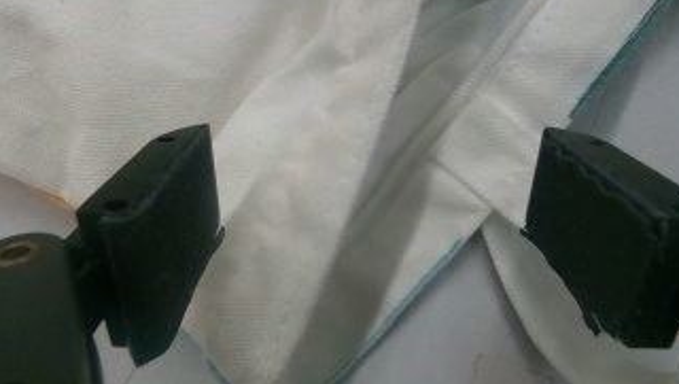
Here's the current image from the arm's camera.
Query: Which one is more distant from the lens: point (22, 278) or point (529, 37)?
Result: Point (529, 37).
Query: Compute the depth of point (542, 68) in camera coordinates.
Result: 5.0 inches.
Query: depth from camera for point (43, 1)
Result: 4.8 inches.
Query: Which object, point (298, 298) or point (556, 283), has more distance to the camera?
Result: Point (556, 283).
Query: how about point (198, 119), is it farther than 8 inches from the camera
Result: Nope.
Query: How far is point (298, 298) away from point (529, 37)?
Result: 3.8 inches.
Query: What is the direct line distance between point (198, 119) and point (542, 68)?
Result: 3.8 inches.
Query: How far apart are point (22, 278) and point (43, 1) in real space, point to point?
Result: 3.5 inches.
